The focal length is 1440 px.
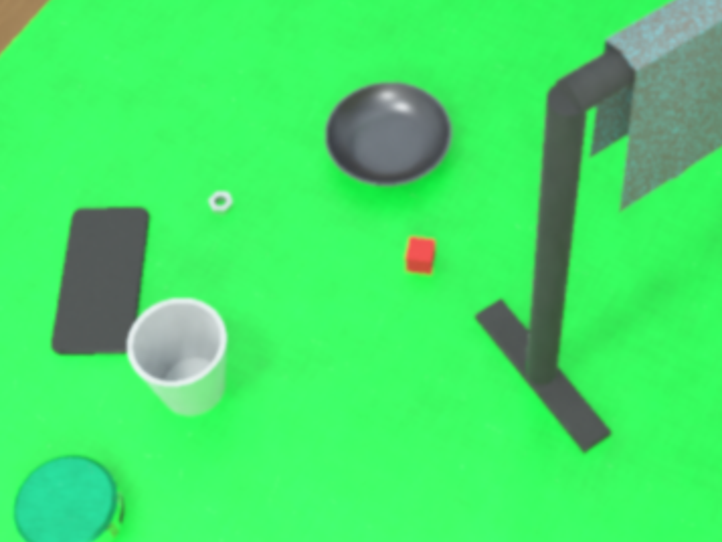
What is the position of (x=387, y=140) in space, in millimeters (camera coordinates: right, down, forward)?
(26, -127, 1395)

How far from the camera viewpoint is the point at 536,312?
3.738 feet

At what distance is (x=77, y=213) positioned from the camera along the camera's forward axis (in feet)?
4.49

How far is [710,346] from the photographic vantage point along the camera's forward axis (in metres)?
1.27

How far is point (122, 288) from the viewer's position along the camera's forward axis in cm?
132.5

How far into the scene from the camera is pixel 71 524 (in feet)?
3.89

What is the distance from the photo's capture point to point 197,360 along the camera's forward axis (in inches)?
50.70

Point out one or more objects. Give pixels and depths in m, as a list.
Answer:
- phone [100,282]: 1.330 m
- cup [181,354]: 1.282 m
- can [67,510]: 1.192 m

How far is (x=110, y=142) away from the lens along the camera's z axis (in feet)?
4.66

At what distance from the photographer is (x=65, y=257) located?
134.6 centimetres

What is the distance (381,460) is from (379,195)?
0.882 feet

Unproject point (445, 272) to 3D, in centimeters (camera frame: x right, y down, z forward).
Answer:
(7.8, 0.1, 132.1)
